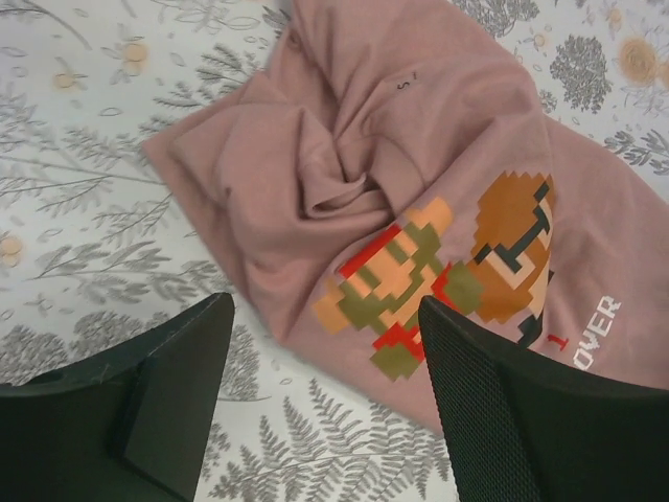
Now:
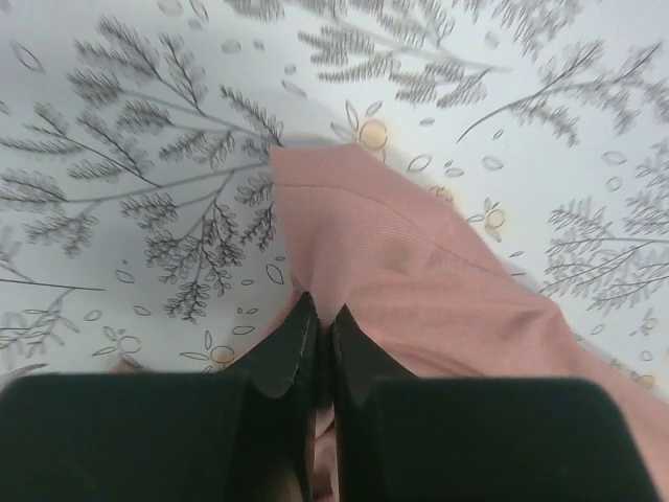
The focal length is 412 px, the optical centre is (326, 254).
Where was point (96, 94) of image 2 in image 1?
[209, 78]
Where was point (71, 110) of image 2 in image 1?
[195, 85]
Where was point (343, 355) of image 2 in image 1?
on the gripper
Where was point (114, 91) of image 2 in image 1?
[218, 77]
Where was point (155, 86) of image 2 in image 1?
[240, 75]
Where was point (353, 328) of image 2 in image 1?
on the gripper
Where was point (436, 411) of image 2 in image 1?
on the gripper
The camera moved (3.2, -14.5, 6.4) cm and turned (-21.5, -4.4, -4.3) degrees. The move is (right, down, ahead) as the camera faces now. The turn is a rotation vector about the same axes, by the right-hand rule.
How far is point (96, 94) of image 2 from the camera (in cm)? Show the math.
In image 1: (209, 78)
Lens distortion: small
With the camera's turn undone = (209, 78) rotated by (21.5, 4.4, 4.3) degrees = (238, -156)
Disparity in y = -156 − 94 = -250 px
Pixels from centre = -156 − 254 = -410 px
Depth = (focal length × move down − pixels from centre × move ahead) / disparity = (412 × (-14.5) − (-410) × 6.4) / (-250) = (-5974 − (-2624)) / (-250) = -3350 / (-250) = 13.4 cm
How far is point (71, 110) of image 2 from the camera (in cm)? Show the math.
In image 1: (195, 85)
Lens distortion: small
With the camera's turn undone = (195, 85) rotated by (21.5, 4.4, 4.3) degrees = (221, -145)
Disparity in y = -145 − 110 = -255 px
Pixels from centre = -145 − 254 = -399 px
Depth = (focal length × move down − pixels from centre × move ahead) / disparity = (412 × (-14.5) − (-399) × 6.4) / (-255) = (-5974 − (-2553.6)) / (-255) = -3420.4 / (-255) = 13.4 cm
